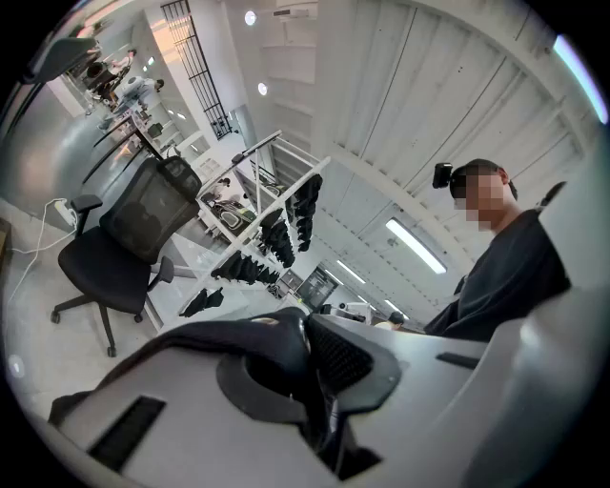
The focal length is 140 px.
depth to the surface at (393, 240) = 2.1 metres
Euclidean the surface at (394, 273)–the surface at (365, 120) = 3.5 metres
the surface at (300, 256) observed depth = 5.3 metres
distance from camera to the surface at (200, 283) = 0.8 metres
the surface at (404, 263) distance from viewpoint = 2.9 metres
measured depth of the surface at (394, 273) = 3.4 metres
